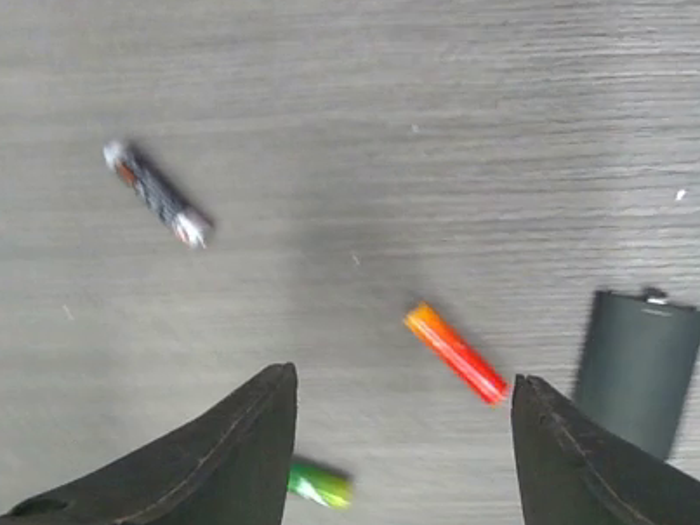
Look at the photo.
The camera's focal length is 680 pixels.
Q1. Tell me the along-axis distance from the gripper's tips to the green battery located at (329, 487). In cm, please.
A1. Approximately 2.2 centimeters.

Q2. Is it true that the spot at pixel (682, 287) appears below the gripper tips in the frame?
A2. No.

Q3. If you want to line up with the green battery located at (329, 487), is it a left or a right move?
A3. Left, that's it.

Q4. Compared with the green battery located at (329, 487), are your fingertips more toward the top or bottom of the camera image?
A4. The fingertips are closer to the top edge than the green battery located at (329, 487).

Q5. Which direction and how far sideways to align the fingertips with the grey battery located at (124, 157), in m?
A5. Roughly 0.094 meters to the left.

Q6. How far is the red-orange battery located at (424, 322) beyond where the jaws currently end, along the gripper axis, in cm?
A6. Looks like 6.2 centimeters.

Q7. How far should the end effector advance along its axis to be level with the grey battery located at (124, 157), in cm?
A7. Approx. 10.0 centimeters.

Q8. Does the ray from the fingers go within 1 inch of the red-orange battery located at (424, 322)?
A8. no

